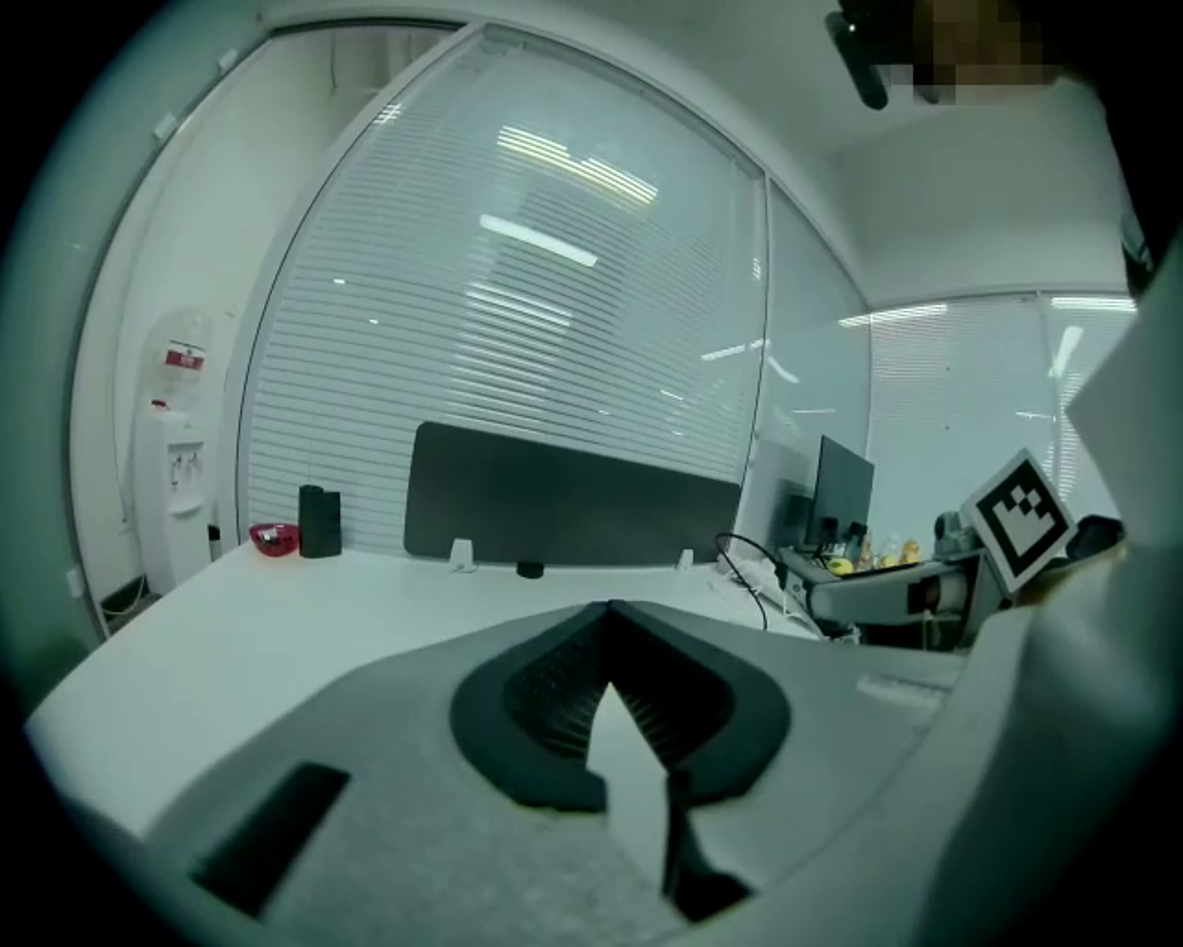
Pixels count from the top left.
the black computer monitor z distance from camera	833 millimetres
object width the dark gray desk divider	228 millimetres
